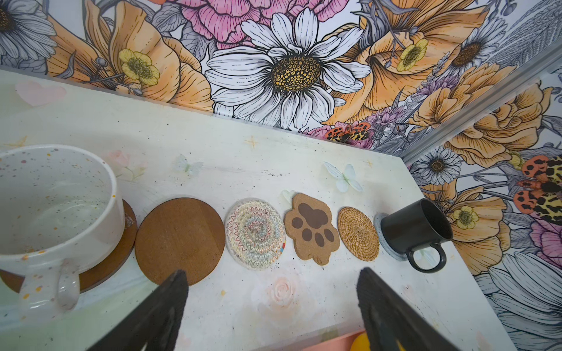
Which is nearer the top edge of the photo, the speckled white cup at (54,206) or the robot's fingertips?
the speckled white cup at (54,206)

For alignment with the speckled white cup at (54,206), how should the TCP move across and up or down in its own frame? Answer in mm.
left: 238; down: 44

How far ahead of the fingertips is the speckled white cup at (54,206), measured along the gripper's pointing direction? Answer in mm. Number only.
117

